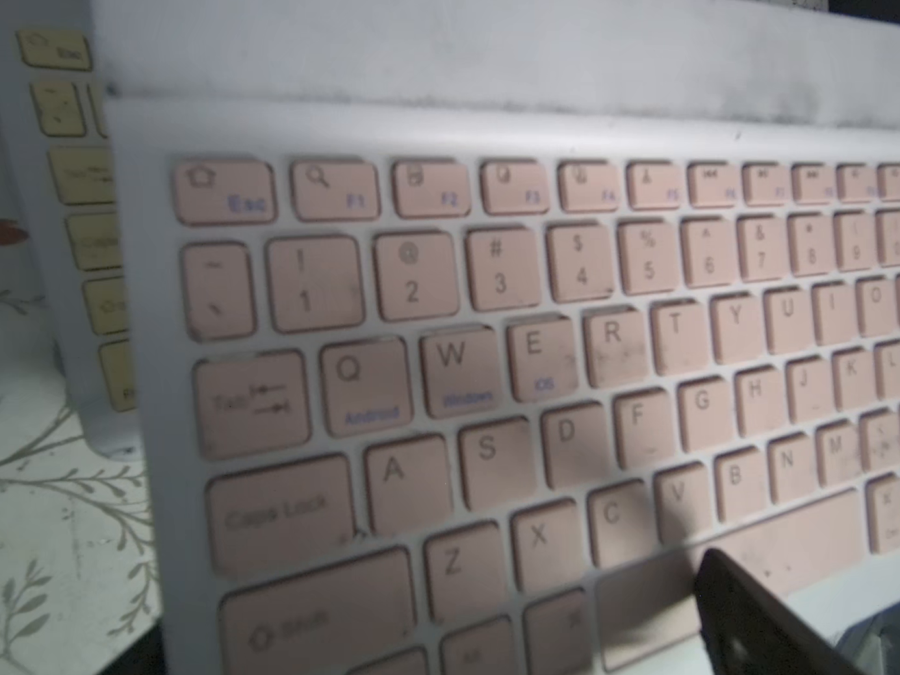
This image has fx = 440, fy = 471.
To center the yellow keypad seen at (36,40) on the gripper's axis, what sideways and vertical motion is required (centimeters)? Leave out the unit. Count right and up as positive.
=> [-12.0, 9.9]
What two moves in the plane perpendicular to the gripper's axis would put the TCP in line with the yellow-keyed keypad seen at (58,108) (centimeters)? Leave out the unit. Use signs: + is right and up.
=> [-11.7, 8.4]
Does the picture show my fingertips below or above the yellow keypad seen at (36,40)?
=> below
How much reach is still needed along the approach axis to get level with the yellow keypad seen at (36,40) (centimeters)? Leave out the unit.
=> 7.8
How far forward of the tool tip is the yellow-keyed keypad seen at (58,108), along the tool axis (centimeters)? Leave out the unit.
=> 7.3
